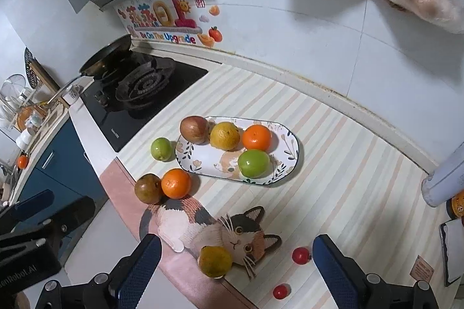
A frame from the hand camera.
Would the horizontal pixel coordinate of the centre be larger than that of the brown fruit at (147, 189)?
=> Yes
Sweeping across the image from its left edge, which of the orange at (176, 183) or the green fruit at (253, 162) would the gripper draw level with first?
=> The orange
Swinging the camera left or right would put the brown fruit at (147, 189) farther from the centre of view. Which is it?
=> Right
